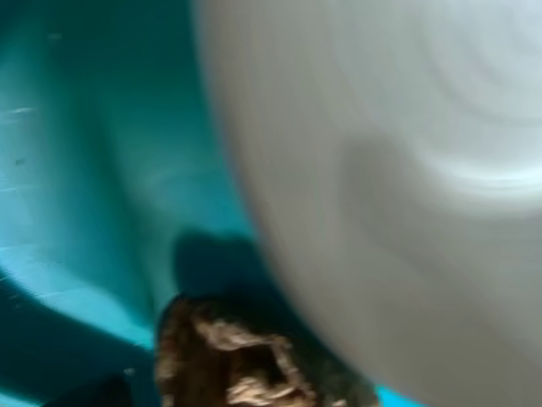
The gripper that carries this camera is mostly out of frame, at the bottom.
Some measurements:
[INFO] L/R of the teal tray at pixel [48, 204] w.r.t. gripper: left
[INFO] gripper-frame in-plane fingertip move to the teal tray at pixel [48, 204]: 4.8 cm to the left, then 3.9 cm up
